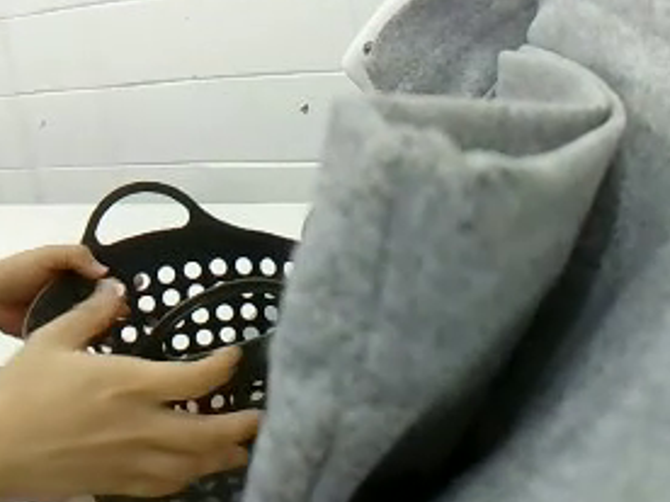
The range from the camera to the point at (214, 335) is 76.9 cm.
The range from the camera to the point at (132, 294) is 77.6 cm.
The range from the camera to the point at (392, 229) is 6.4 cm.
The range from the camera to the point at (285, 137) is 179.2 cm.
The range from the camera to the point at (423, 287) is 6.5 cm.
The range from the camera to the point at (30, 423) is 42.1 cm.
